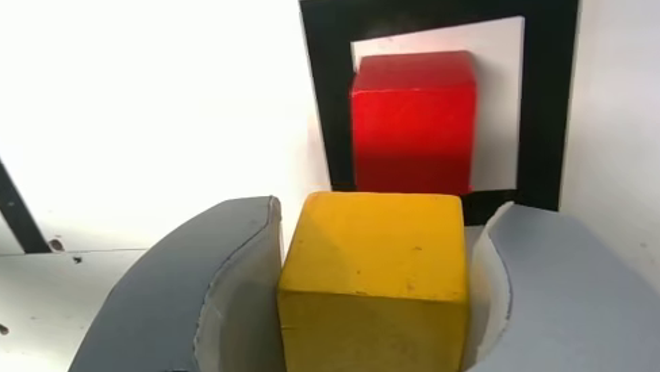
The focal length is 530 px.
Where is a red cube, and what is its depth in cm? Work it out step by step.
Location: (413, 100)
Opposite edges: (352, 123), (474, 123)
Apparent span = 474 − 352 = 122 px
Physical span ≈ 4.0 cm
Distance = focal length × physical span / apparent span = 530 × 4.0 / 122 = 17.4 cm
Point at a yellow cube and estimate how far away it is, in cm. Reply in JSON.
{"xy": [364, 361], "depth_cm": 11.6}
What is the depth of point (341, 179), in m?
0.240
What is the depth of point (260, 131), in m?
0.234
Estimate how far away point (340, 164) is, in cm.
23.5
